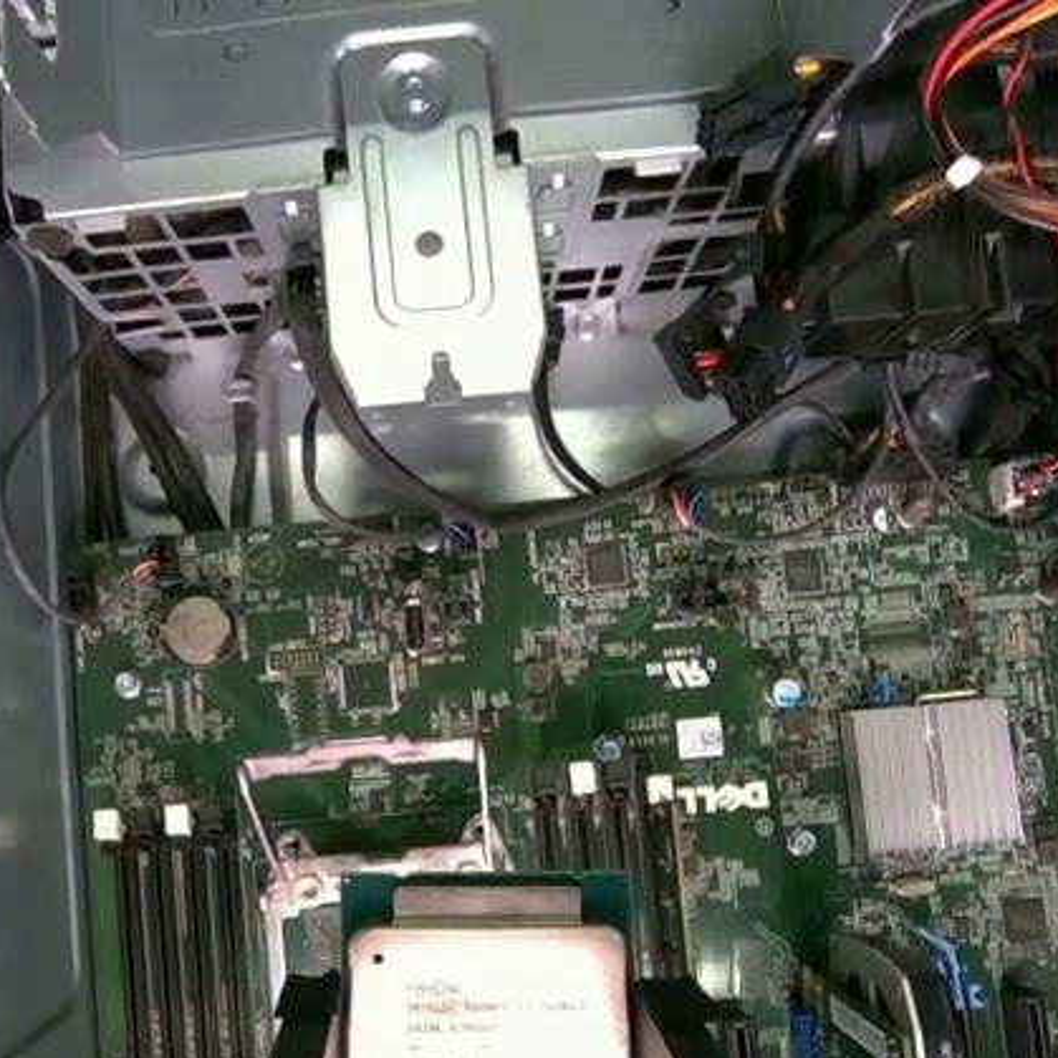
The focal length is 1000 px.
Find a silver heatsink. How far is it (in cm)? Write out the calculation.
Location: (935, 789)
Edge pixels: (848, 789), (1014, 769)
Size in pixels = √((1014 − 848)² + (789 − 769)²) = 167 px
Actual size ≈ 4.6 cm
Depth = focal length × actual size / size in pixels = 1000 × 4.6 / 167 = 27.5 cm
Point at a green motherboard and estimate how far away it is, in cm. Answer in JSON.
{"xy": [619, 693], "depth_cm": 29.6}
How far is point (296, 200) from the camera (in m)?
0.234
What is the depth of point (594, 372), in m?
0.317
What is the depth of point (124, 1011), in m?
0.292
